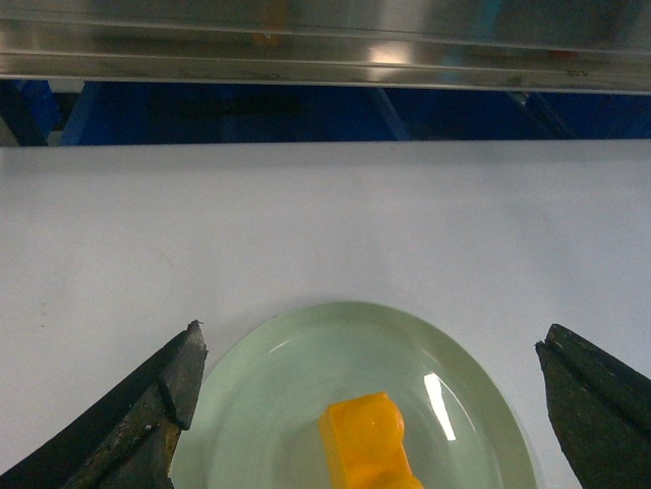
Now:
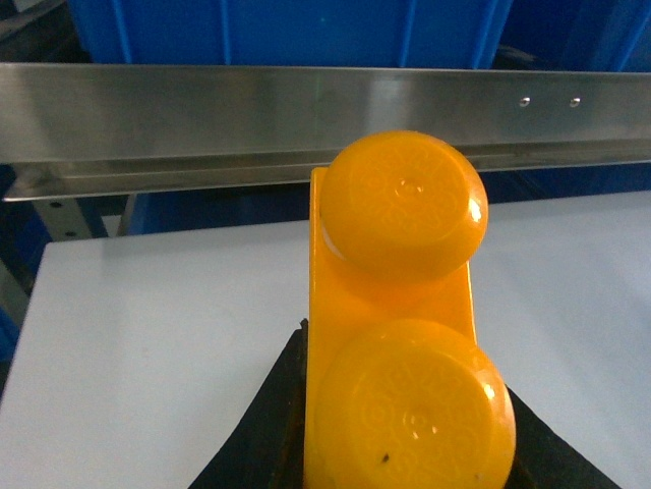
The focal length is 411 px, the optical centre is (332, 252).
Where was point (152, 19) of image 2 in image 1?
out of view
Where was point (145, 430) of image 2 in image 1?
[27, 412]
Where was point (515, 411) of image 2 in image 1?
on the gripper
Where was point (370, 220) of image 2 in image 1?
moved
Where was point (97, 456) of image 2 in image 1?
out of view
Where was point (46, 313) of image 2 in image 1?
out of view
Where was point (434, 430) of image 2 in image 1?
moved
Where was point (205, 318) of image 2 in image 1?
[133, 262]
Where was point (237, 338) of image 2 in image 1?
[173, 292]
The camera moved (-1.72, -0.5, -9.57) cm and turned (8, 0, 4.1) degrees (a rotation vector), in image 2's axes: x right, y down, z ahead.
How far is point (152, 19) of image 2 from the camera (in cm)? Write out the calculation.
In image 1: out of view, so can't triangulate
Depth: about 27.0 cm
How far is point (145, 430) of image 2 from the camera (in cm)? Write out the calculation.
In image 1: (27, 412)
Lens distortion: small
Corrected for the turn = (27, 412) rotated by (-8, 0, -4.1) degrees = (20, 506)
Disparity in x = 20 - 145 = -125 px
Pixels from centre = 20 - 332 = -312 px
Depth = (focal length * move right - pixels from centre * move ahead) / disparity = (411 * (-1.72) - (-312) * (-9.57)) / (-125) = (-706.92 - 2985.84) / (-125) = -3692.76 / (-125) = 29.5 cm
